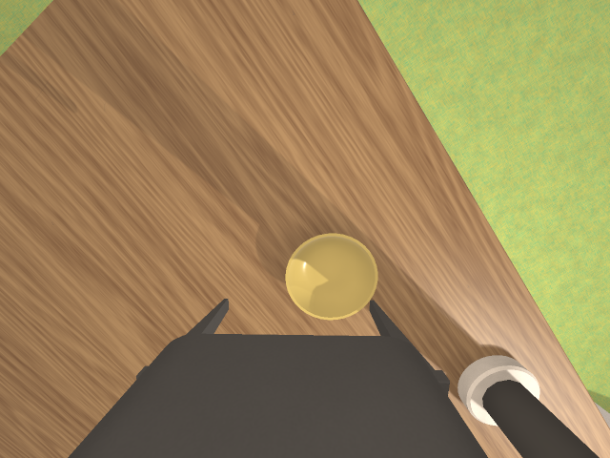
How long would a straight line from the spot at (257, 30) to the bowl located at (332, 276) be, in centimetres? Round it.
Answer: That's roughly 27 cm.
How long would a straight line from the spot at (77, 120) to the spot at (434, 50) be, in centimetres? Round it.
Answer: That's roughly 124 cm.
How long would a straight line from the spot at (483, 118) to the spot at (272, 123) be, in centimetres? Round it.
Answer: That's roughly 119 cm.
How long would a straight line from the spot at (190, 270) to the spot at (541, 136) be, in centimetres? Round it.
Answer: That's roughly 149 cm.
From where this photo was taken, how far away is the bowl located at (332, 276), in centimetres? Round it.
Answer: Its depth is about 27 cm.
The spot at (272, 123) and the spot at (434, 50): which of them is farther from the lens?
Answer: The farther one is the spot at (434, 50).
